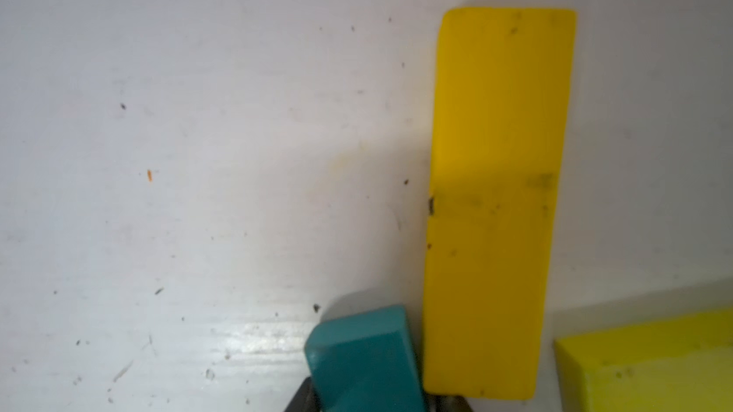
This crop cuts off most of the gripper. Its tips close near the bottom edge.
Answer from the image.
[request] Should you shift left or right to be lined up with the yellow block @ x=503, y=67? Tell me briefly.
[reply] It's right for the yellow block @ x=503, y=67.
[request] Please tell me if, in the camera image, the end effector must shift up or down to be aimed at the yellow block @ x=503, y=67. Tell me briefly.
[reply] Direction: up.
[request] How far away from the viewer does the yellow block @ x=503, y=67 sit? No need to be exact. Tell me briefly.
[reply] The depth is 7 cm.
